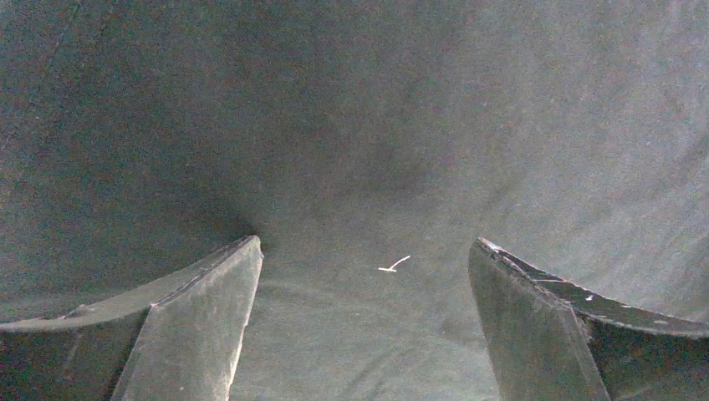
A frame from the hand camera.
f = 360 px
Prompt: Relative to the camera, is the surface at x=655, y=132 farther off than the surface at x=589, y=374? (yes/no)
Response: Yes

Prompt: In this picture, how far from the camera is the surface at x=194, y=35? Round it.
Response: 11 cm

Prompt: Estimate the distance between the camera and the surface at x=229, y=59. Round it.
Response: 12 cm

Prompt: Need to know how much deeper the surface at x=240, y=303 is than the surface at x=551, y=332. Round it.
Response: 5 cm

